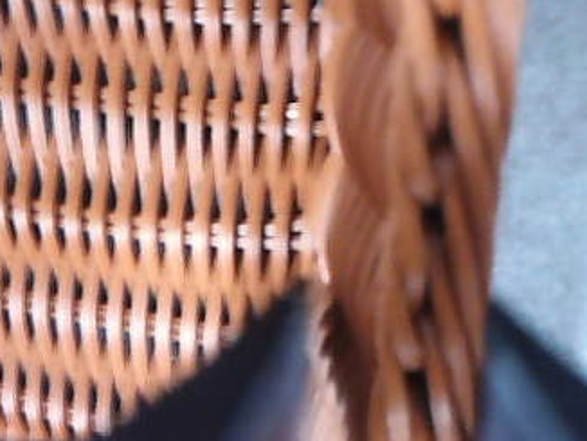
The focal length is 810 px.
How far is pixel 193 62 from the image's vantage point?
5.93 inches

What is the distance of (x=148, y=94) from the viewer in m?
0.15

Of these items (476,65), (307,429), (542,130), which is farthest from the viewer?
(542,130)

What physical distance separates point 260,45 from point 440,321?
0.07 metres

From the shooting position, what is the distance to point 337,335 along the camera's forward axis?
0.11 metres

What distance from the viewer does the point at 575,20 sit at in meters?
0.14

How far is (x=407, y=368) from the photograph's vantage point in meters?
0.09

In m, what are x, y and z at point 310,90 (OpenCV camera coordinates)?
(0.003, -0.023, 0.146)

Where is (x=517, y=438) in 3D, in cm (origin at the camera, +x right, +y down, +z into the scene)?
(2.1, 2.0, 7.6)

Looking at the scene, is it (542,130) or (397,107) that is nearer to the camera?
(397,107)

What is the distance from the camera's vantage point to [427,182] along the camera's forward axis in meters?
0.09

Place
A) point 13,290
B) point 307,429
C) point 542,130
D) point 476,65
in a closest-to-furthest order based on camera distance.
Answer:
point 476,65
point 307,429
point 542,130
point 13,290

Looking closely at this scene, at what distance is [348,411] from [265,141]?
6.2 centimetres

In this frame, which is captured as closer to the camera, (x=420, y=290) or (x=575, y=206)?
(x=420, y=290)

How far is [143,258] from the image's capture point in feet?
0.54

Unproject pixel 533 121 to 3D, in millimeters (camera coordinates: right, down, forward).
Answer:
(45, -18, 147)

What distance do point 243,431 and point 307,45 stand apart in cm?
8.5

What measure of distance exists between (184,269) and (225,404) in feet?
0.28

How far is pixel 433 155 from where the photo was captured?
0.284 ft

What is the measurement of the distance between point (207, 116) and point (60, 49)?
3.1 centimetres

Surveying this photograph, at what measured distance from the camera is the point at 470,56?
0.269ft

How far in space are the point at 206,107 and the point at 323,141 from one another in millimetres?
23

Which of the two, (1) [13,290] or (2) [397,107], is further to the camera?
(1) [13,290]
